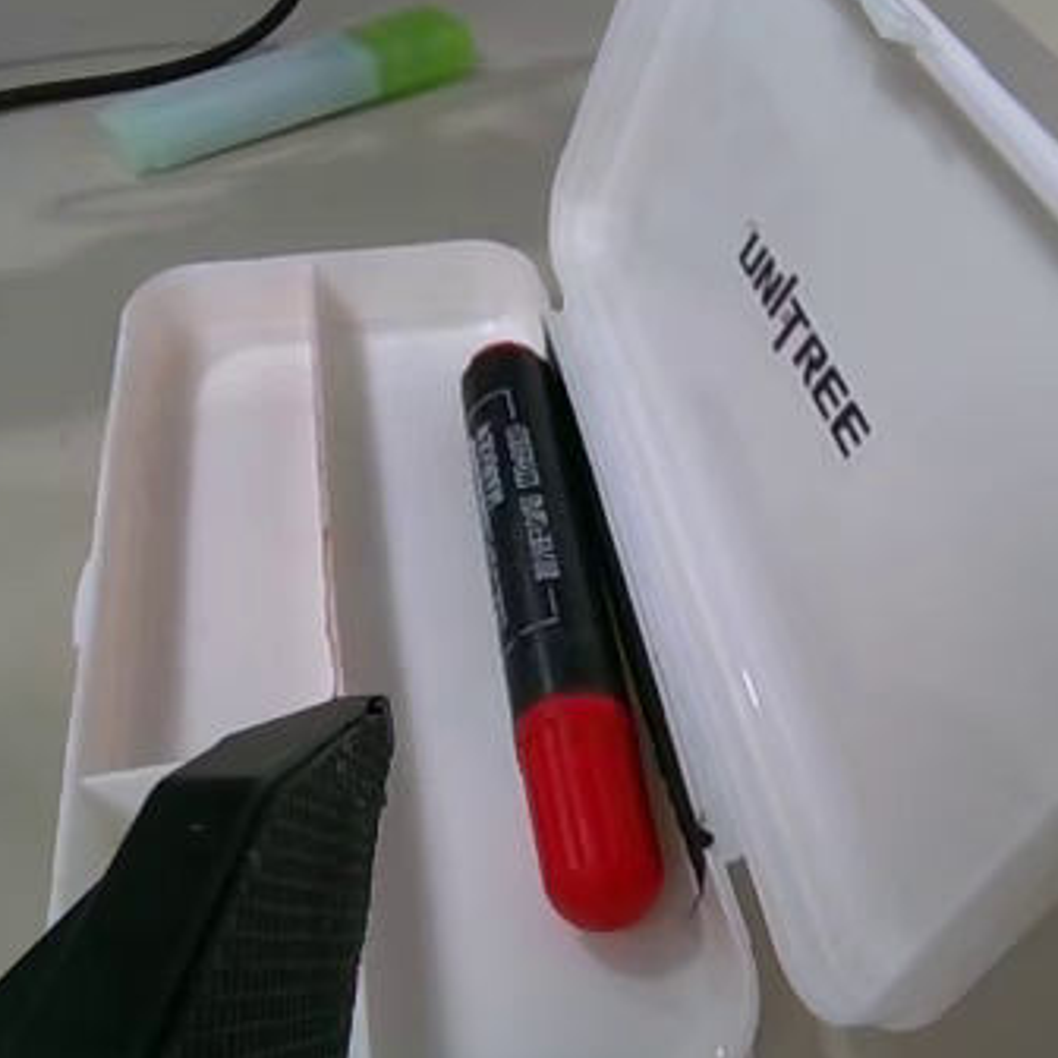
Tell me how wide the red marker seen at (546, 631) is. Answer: 0.017 m.
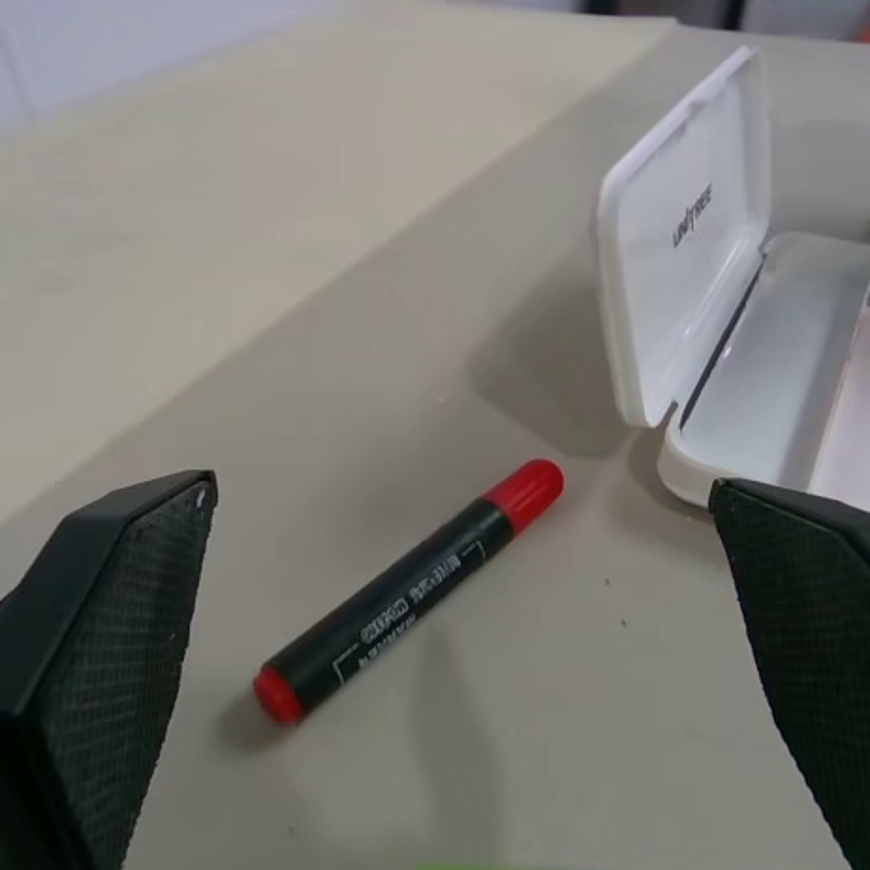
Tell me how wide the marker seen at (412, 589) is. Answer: 0.016 m.
